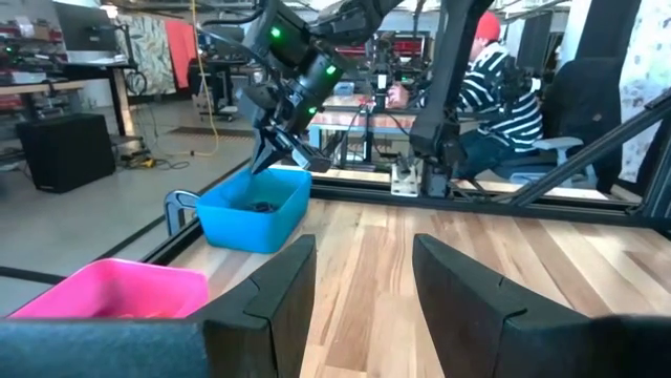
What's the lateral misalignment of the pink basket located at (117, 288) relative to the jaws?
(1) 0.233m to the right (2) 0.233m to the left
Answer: 2
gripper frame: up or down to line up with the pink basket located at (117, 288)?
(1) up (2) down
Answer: 2
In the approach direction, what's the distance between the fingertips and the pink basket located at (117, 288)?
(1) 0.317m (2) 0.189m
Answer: 2
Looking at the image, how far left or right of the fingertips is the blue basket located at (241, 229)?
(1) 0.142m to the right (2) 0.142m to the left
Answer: 2
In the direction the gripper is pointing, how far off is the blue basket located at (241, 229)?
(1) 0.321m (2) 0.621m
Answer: 1
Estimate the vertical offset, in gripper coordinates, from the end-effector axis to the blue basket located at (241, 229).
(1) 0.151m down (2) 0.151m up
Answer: 1
